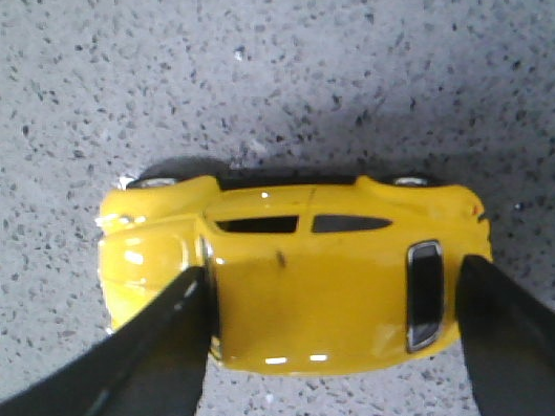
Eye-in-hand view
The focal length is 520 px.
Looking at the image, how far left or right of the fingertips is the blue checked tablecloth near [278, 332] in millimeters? This image doesn't seem to have a blue checked tablecloth in it.
